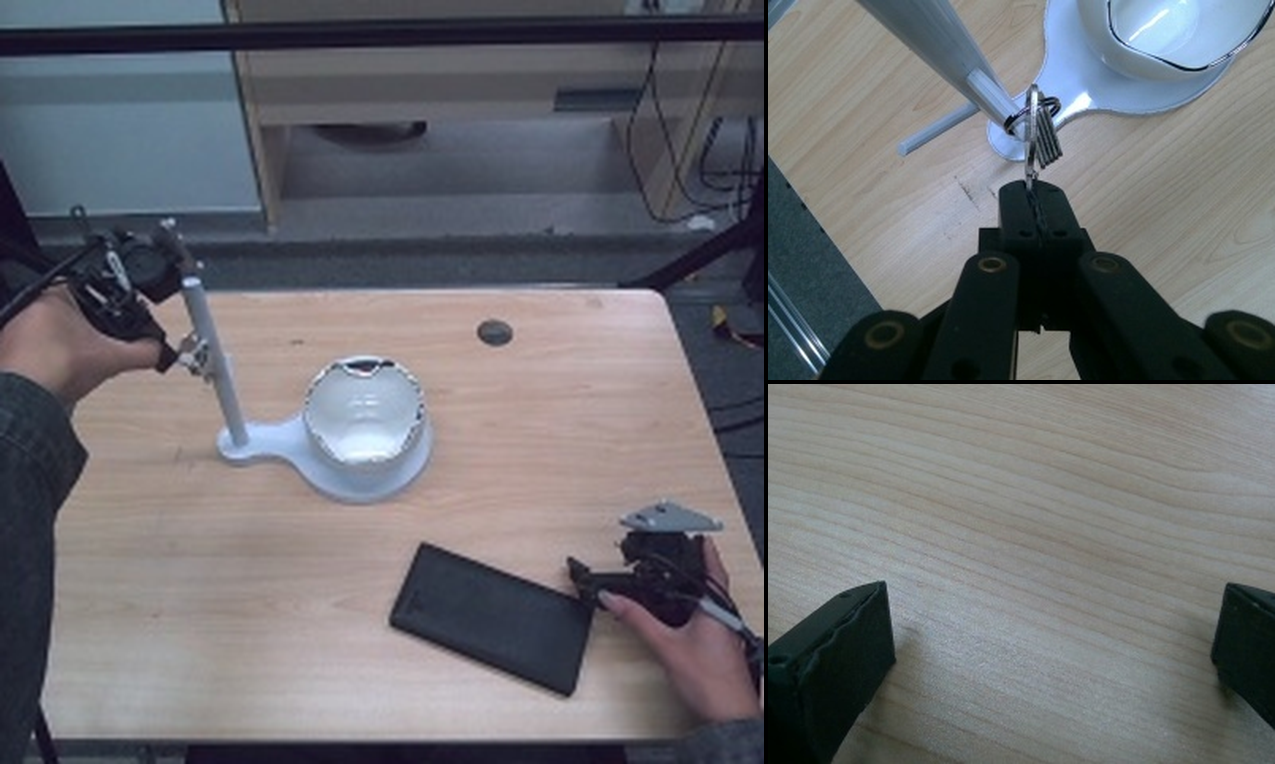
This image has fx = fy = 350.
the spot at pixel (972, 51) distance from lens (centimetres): 12.4
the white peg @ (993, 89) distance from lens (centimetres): 13.6
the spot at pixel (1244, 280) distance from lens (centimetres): 31.5
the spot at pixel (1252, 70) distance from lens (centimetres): 31.1
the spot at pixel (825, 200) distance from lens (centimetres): 34.8
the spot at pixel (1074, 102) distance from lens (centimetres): 31.5
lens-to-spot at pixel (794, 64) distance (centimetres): 34.9
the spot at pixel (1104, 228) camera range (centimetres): 32.4
